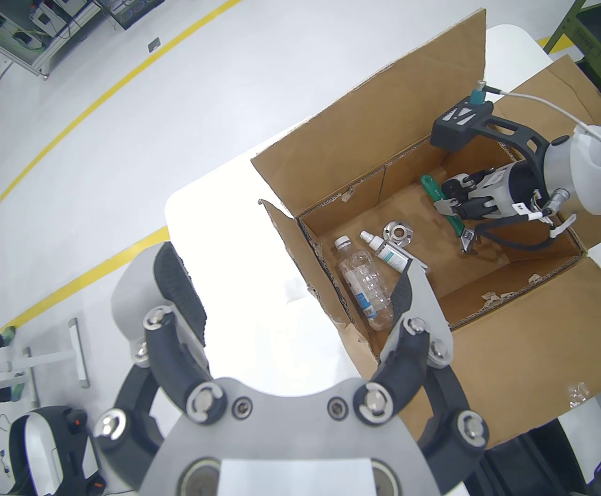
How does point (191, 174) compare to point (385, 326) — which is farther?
point (191, 174)

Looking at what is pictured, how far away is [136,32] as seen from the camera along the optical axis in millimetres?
1778

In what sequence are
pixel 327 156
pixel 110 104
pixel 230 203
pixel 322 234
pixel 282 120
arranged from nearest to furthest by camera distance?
pixel 327 156, pixel 322 234, pixel 230 203, pixel 282 120, pixel 110 104

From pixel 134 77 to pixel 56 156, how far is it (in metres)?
1.010

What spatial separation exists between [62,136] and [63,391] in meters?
2.114

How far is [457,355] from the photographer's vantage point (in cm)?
25.8

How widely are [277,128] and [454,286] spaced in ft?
3.947

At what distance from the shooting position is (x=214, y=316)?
1.768 feet

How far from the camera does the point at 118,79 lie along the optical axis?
1733 millimetres

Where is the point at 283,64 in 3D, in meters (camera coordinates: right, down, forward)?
(-0.060, -1.130, 1.311)

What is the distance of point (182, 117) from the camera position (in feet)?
4.808

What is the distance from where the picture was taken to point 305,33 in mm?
1302

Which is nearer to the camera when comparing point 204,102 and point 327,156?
point 327,156

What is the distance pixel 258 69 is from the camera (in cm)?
135.6

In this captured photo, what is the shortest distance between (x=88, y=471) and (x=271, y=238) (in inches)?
76.43

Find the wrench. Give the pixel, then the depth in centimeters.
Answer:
[438, 198], 36.6 centimeters

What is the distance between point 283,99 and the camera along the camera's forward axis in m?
1.277

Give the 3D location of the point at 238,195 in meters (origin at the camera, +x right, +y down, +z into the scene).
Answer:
(-0.138, -0.139, 0.566)
